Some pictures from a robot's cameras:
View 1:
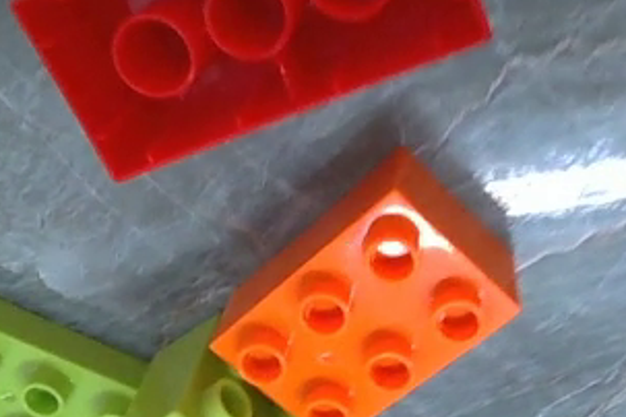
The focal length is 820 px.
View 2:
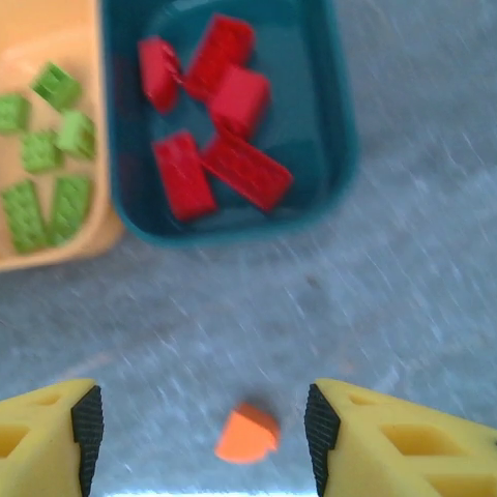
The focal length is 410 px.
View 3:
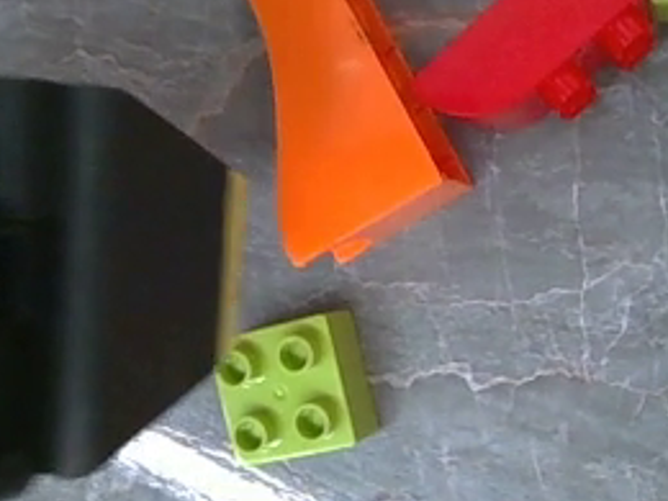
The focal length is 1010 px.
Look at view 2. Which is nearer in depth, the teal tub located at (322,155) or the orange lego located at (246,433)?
The orange lego.
